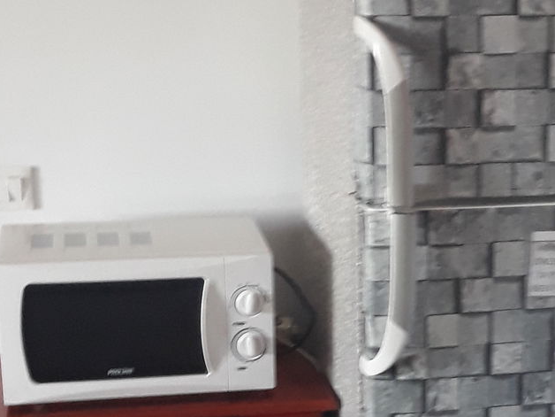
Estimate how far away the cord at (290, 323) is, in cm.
282.6
